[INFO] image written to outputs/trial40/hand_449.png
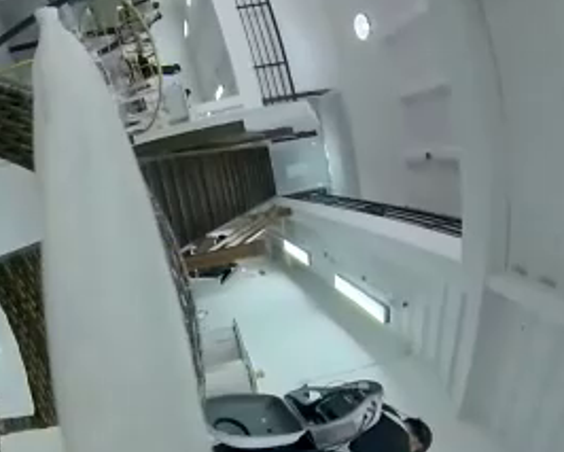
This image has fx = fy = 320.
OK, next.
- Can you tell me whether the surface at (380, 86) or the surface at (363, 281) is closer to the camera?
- The surface at (363, 281)
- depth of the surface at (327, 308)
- Around 4.21 m
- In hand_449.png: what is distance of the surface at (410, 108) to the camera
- Around 6.16 m
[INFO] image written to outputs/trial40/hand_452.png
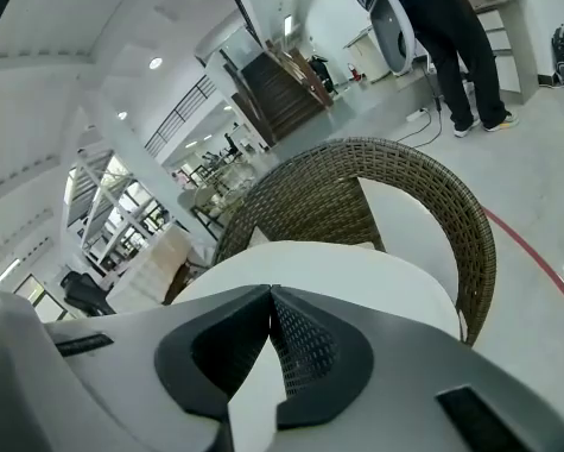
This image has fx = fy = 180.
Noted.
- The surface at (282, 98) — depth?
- Around 3.17 m
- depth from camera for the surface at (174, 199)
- Around 1.71 m
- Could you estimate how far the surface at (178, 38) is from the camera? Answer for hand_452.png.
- Around 3.21 m
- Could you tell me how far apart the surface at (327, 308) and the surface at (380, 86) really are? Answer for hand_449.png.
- Around 4.45 m
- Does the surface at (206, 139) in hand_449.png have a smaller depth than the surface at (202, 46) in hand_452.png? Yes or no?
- Yes
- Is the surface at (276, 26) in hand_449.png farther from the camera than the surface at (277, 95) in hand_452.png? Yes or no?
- Yes
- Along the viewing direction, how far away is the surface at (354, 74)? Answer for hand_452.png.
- Around 2.81 m
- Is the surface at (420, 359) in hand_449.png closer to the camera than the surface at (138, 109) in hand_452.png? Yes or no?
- Yes
